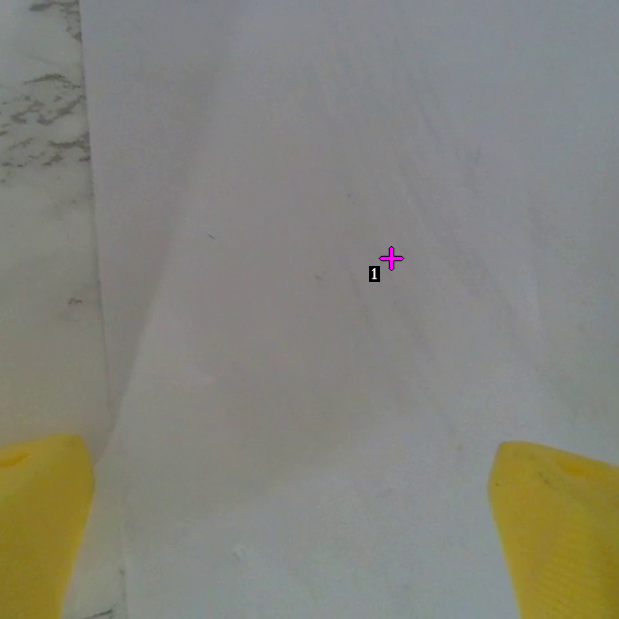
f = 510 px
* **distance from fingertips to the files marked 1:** 5.7 cm
